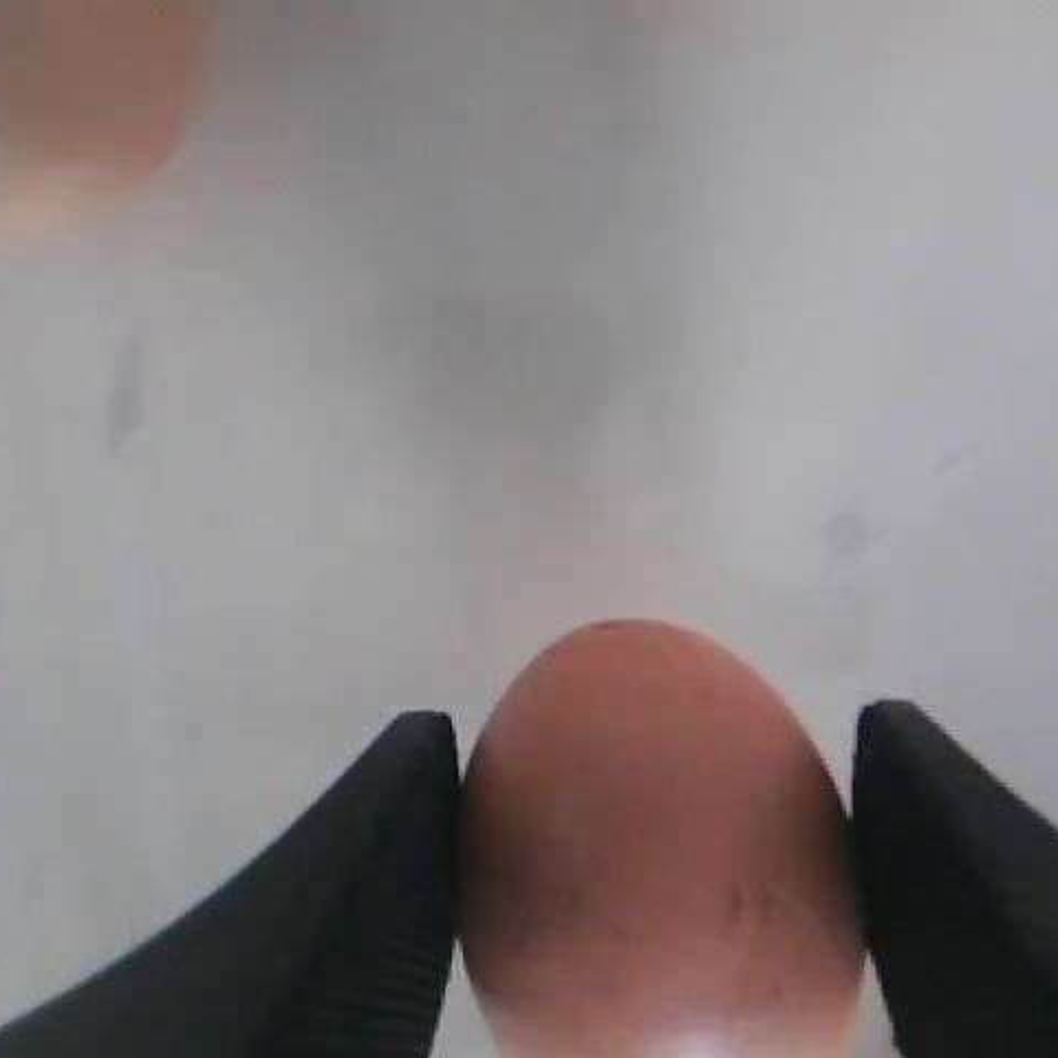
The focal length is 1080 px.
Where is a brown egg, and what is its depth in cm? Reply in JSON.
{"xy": [660, 909], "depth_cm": 9.4}
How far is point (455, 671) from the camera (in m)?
0.16
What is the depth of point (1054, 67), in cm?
15.2
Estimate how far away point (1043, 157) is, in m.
0.15
